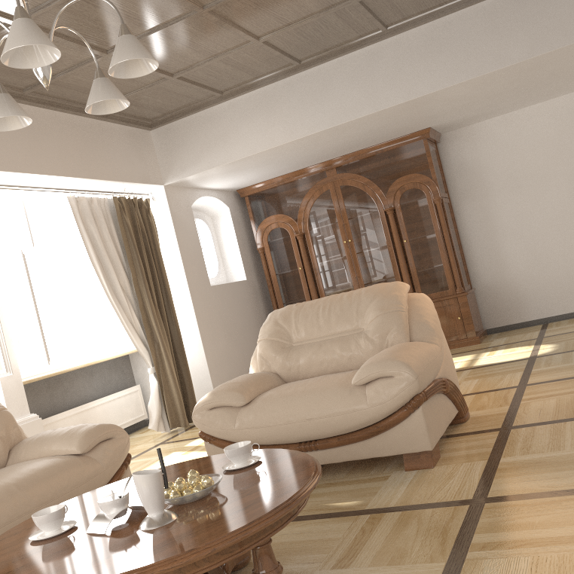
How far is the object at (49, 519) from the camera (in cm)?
218.1
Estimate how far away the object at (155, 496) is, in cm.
201.4
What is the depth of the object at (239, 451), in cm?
246.8
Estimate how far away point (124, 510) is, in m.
2.069
